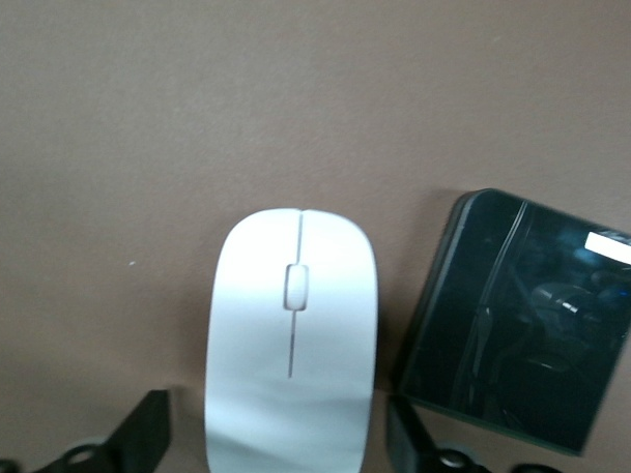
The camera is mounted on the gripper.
Placing cropped thumbnails of the mouse at (291, 343) and the phone at (517, 332) side by side in their original left-to-right order, which would be at the left end, the phone at (517, 332) or the mouse at (291, 343)?
1. the mouse 2. the phone
1. the mouse

To get the phone at (517, 332) farther from the gripper, should someone slide it left or right in the camera image?
1. right 2. left
1. right

